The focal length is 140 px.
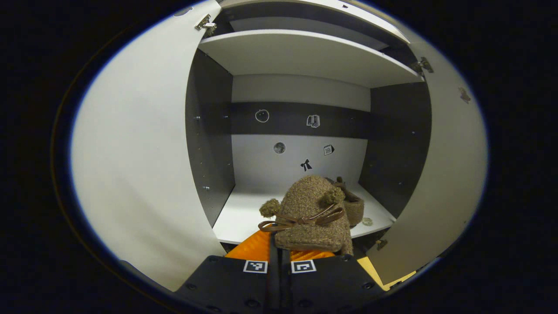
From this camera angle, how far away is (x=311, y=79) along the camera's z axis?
37.4 cm

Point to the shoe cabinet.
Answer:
(301,52)

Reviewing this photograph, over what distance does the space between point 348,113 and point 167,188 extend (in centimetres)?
52.3

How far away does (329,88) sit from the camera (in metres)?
0.385

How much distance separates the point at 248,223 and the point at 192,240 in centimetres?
16.3

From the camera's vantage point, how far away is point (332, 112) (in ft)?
1.352

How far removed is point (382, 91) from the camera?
1.062ft

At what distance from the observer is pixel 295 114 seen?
410 millimetres

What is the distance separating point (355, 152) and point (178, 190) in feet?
1.714

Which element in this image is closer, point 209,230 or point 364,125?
point 209,230

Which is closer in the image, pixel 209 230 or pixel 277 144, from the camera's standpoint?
pixel 209 230

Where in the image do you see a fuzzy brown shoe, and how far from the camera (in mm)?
(310,213), 126 mm

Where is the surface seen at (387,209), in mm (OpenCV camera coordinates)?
(332, 174, 301)

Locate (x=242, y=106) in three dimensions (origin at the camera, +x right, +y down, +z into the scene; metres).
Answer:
(-0.113, -0.182, 0.392)

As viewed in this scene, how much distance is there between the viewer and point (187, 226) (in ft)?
0.495

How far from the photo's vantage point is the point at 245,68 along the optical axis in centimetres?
31.5

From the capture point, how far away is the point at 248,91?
1.243 feet

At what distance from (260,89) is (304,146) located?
252 mm

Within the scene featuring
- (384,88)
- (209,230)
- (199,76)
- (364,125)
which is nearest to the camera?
(199,76)
